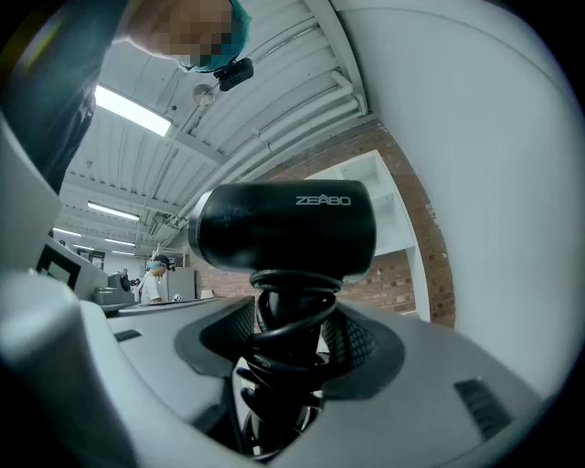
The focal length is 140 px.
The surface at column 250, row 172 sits 171 cm from the camera.
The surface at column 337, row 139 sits 131 cm from the camera.
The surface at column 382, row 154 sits 103 cm from the camera.
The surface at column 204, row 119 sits 120 cm from the camera.
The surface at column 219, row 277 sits 190 cm from the camera.
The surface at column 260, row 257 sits 9 cm from the camera.
